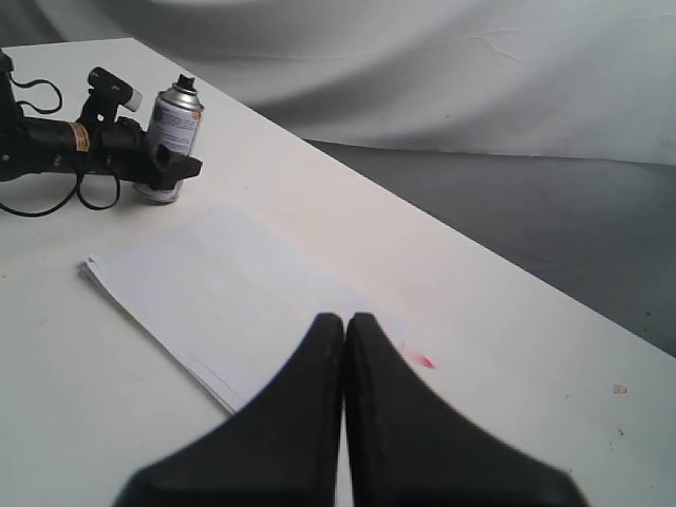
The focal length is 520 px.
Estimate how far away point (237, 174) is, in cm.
80.9
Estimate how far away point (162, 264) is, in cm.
60.6
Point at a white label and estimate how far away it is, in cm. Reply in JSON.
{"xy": [172, 129], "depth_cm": 63.1}
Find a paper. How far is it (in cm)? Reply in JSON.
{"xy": [222, 290], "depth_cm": 59.6}
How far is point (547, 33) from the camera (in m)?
0.90
